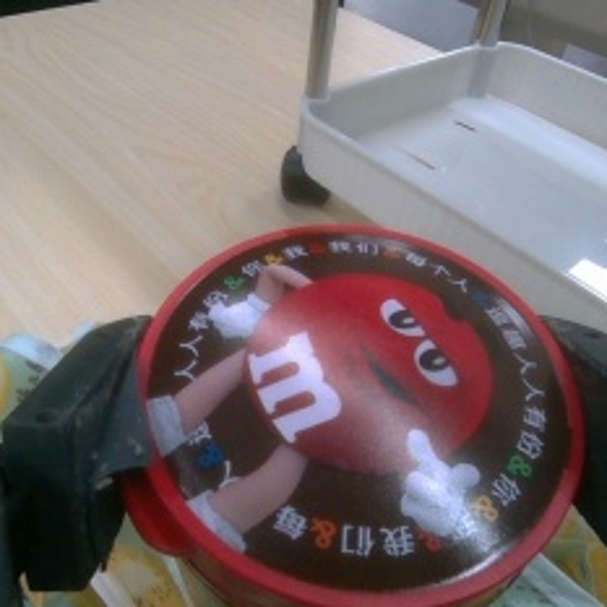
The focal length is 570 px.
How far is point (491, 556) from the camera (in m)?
0.07
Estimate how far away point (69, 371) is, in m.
0.08
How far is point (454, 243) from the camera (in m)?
0.26
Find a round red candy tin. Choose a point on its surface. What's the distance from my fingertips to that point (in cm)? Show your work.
Where the fingertips would meet: pixel (333, 345), depth ~ 11.2 cm
Round red candy tin: pixel (355, 488), depth ~ 7.2 cm
Forward = object depth - fingertip depth = 7.2 - 11.2 = -4.0 cm
Right of the fingertips ~ 0.0 cm
Down from the fingertips ~ 1.6 cm
Total distance = sqrt(forward**2 + right**2 + down**2) = sqrt((-4.0)**2 + 0.0**2 + 1.6**2) = 4.3 cm
